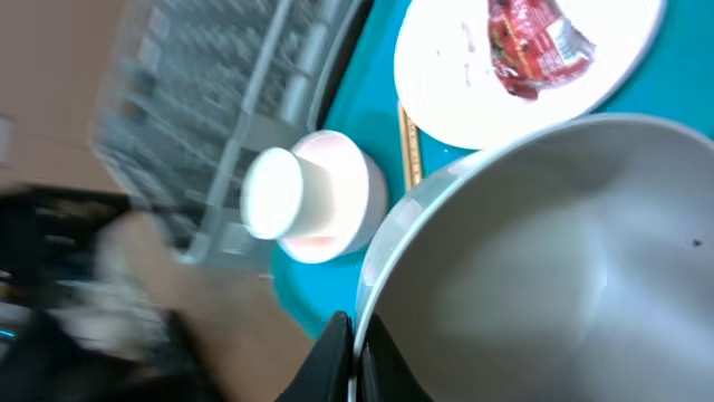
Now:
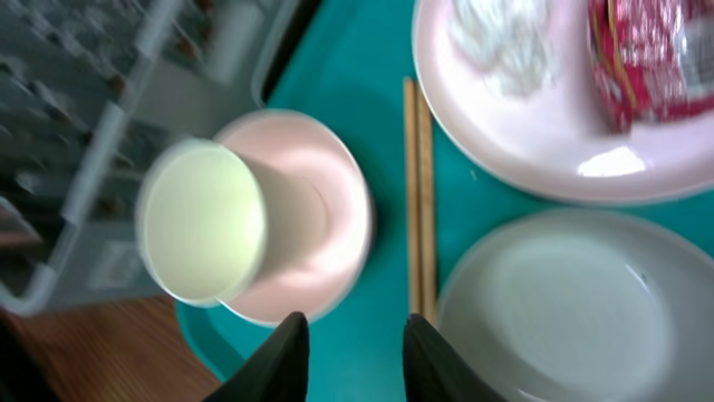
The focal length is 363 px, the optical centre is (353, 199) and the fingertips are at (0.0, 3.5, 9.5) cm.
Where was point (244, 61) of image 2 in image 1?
[302, 110]
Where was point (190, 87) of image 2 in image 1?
[272, 129]
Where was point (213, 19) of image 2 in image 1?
[282, 89]
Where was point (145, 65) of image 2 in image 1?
[245, 117]
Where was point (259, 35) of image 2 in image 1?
[308, 93]
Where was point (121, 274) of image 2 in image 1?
[236, 245]
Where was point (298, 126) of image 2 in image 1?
[328, 137]
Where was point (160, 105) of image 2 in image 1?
[256, 139]
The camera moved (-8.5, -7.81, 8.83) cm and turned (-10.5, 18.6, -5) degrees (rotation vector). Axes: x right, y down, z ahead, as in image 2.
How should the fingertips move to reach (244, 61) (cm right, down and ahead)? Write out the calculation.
Same point in image 1: (302, 110)
Lens distortion: small
Corrected for the turn = (302, 110) rotated by (10.5, -18.6, 5) degrees = (175, 10)
Shift in x = 175 - 244 = -69 px
Pixels from centre = 175 - 353 = -178 px
Depth = (focal length · move right - pixels from centre · move ahead) / shift = (363 · (-8.5) - (-178) · 8.83) / (-69) = (-3085.5 - (-1571.74)) / (-69) = -1513.76 / (-69) = 21.9 cm
Right of the camera = (x - centre x) · depth / focal length = (244 - 353) · 21.9 / 363 = -6.6 cm
Down from the camera = (y - centre y) · depth / focal length = (61 - 199) · 21.9 / 363 = -8.3 cm
From the fingertips = (right, down, depth) - fingertips = (-6.6, -8.3, 21.9) - (0.0, 3.5, 9.5) = (-6.6, -11.8, 12.4) cm
If I closed now, would that point be between the fingertips? no
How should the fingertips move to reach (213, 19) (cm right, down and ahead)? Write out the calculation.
Same point in image 1: (282, 89)
Lens distortion: small
Corrected for the turn = (282, 89) rotated by (10.5, -18.6, 5) degrees = (149, -23)
Shift in x = 149 - 213 = -64 px
Pixels from centre = 149 - 353 = -204 px
Depth = (focal length · move right - pixels from centre · move ahead) / shift = (363 · (-8.5) - (-204) · 8.83) / (-64) = (-3085.5 - (-1801.32)) / (-64) = -1284.18 / (-64) = 20.1 cm
Right of the camera = (x - centre x) · depth / focal length = (213 - 353) · 20.1 / 363 = -7.8 cm
Down from the camera = (y - centre y) · depth / focal length = (19 - 199) · 20.1 / 363 = -10.0 cm
From the fingertips = (right, down, depth) - fingertips = (-7.8, -10.0, 20.1) - (0.0, 3.5, 9.5) = (-7.8, -13.5, 10.6) cm
If I closed now, would that point be between the fingertips? no
